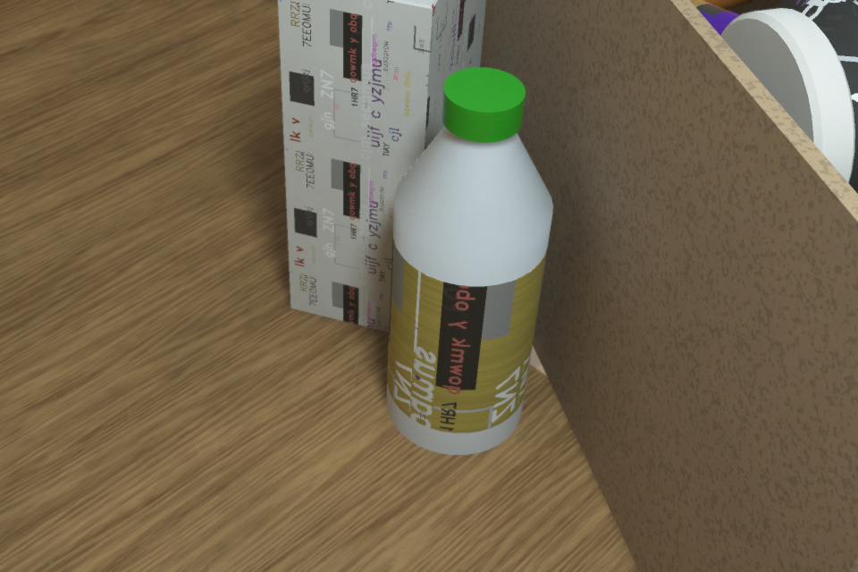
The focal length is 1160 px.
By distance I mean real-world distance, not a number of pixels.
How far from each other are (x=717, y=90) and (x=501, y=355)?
0.534 feet

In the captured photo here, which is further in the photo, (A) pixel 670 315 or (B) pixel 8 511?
(B) pixel 8 511

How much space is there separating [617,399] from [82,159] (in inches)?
13.94

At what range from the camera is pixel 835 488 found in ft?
1.05

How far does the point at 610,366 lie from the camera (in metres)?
0.47

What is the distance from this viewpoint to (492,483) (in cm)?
50.4

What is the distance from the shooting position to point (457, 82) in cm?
42.6

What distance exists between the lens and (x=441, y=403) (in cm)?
49.3

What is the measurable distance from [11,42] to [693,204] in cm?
52.9

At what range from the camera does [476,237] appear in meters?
0.43

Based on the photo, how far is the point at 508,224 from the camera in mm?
435

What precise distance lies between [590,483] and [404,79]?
19.2 centimetres

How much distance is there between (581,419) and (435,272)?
114 mm

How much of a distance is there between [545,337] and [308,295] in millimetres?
118

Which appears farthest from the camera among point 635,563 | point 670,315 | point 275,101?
point 275,101

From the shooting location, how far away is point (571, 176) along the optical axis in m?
0.48

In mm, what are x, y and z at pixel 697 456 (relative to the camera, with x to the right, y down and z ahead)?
(94, 59, 404)

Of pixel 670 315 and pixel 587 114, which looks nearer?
pixel 670 315

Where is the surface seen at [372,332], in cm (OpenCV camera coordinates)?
(-2.8, 2.3, 56.9)

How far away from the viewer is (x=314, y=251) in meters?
0.55

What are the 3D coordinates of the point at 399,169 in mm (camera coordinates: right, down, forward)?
(-13, -50, 501)

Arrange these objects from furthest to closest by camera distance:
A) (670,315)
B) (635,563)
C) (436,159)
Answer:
(635,563) → (436,159) → (670,315)

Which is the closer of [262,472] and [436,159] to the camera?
[436,159]
